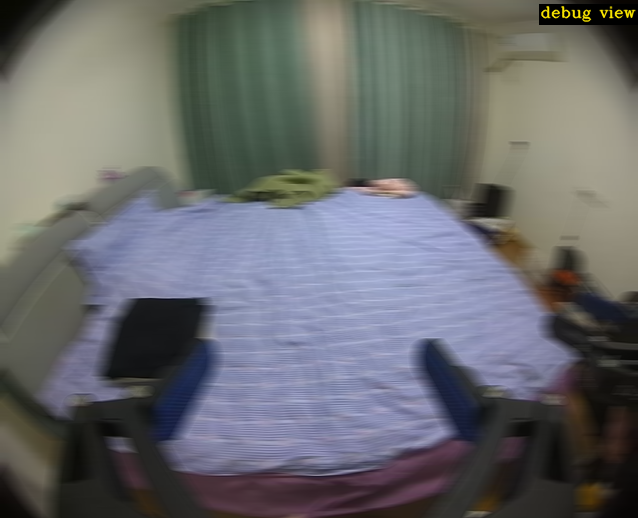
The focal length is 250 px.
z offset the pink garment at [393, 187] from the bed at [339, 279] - 0.78 m
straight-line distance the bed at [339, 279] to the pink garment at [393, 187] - 1.10 m
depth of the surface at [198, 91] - 1.70 m
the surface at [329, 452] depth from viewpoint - 0.40 m
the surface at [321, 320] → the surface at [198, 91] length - 2.43 m
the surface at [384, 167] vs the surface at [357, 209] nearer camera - the surface at [357, 209]
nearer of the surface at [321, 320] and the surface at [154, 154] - the surface at [321, 320]
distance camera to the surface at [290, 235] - 1.09 m
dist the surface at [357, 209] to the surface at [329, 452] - 1.22 m
